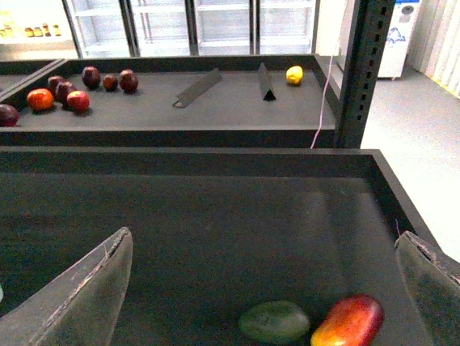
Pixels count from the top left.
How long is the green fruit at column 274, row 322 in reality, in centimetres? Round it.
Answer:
10 cm
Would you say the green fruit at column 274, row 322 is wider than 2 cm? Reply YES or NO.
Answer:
YES
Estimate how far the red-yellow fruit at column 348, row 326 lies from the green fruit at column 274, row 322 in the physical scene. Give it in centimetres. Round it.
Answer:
10 cm
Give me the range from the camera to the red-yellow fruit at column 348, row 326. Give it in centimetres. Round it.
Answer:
43 cm
